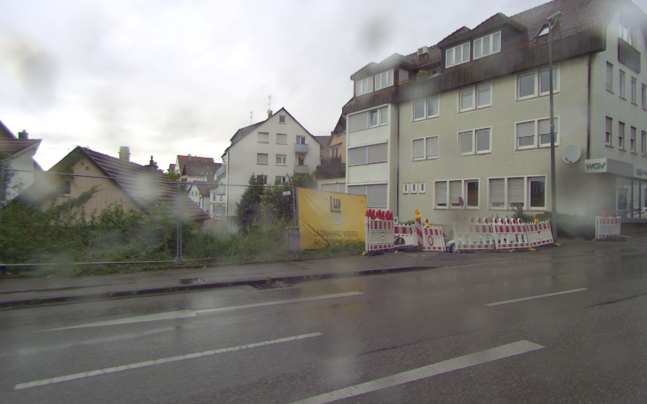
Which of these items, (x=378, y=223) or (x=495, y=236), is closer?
(x=378, y=223)

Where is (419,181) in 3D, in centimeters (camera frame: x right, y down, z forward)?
(681, -142, 2869)

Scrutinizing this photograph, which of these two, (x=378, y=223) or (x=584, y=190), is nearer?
(x=378, y=223)

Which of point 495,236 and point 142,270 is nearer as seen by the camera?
point 142,270

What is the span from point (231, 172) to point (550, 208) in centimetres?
3912

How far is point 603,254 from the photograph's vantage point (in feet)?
64.1

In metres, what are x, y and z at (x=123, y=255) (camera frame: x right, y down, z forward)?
(-4.64, 1.18, 9.07)

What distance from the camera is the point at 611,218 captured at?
20073 millimetres

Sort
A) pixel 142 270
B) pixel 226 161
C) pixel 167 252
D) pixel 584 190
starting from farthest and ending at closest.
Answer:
pixel 226 161 → pixel 584 190 → pixel 167 252 → pixel 142 270

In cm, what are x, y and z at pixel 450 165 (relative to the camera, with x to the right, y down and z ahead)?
(836, -234, 2679)

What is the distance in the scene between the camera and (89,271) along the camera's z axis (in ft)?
26.5

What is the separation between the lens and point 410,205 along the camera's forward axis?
96.2 ft

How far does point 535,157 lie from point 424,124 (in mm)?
7939

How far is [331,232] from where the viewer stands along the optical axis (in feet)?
42.1

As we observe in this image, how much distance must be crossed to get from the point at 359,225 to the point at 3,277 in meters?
9.88

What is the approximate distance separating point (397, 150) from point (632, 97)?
1428 cm

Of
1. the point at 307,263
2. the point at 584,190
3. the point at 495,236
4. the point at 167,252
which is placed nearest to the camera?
the point at 167,252

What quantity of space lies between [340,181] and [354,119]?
17.9 ft

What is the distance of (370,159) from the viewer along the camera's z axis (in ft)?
104

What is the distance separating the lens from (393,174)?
100 ft

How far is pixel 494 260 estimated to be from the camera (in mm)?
15762

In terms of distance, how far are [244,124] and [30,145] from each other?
28867 mm

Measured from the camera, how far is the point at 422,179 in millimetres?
28527
